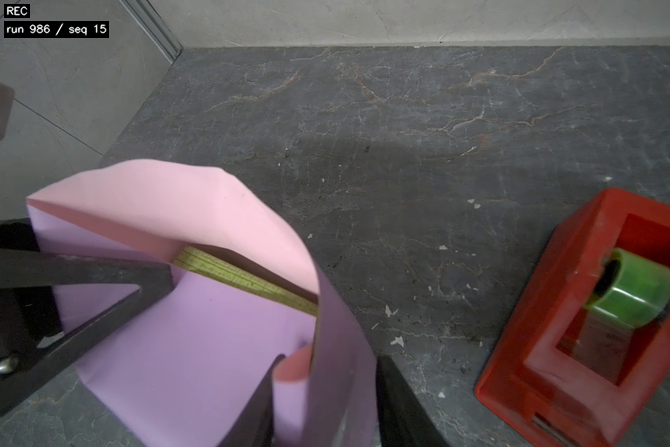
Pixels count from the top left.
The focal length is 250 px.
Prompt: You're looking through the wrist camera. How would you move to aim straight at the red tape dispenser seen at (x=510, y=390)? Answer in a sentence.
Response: To center the red tape dispenser seen at (x=510, y=390) on the tool axis, the gripper moves 10.6 centimetres right and 6.2 centimetres down.

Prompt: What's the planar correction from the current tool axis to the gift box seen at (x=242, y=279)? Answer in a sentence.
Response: Aligning the claw with the gift box seen at (x=242, y=279) in the gripper frame takes 4.5 centimetres left and 0.4 centimetres up.

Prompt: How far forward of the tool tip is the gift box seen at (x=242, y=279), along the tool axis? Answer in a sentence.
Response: The approach depth from the fingertips to the gift box seen at (x=242, y=279) is about 4.2 centimetres.

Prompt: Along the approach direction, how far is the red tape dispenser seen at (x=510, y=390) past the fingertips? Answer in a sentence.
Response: The remaining forward travel before the fingers are even with the red tape dispenser seen at (x=510, y=390) is 2.8 centimetres.

